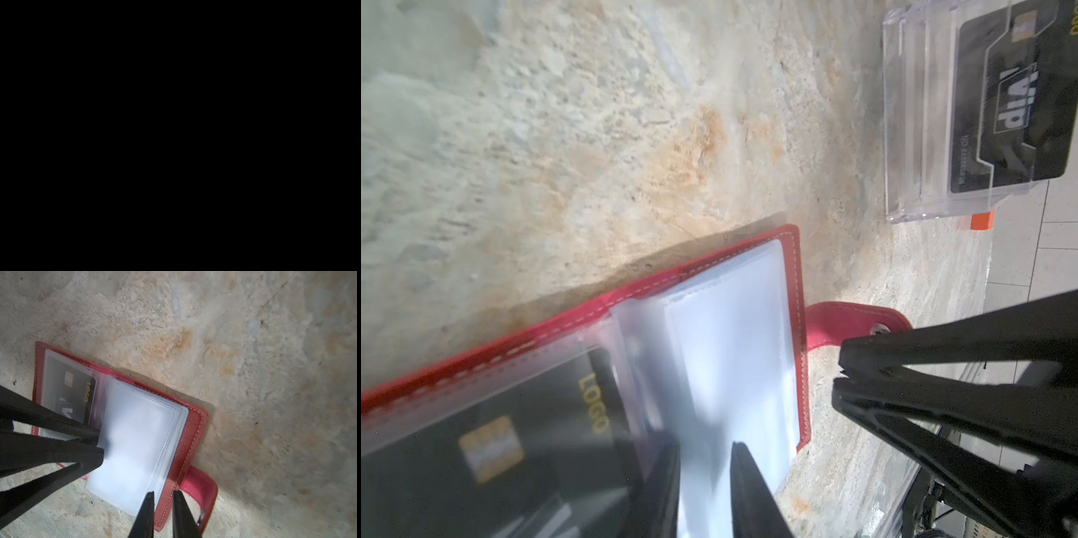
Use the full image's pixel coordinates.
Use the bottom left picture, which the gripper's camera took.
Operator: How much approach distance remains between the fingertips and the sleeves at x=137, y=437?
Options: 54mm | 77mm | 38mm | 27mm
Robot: 38mm
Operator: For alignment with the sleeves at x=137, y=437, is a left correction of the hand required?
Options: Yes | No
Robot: Yes
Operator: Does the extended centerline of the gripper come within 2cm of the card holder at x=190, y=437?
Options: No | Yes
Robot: No
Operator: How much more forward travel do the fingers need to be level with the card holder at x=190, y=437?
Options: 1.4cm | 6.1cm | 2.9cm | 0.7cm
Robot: 2.9cm
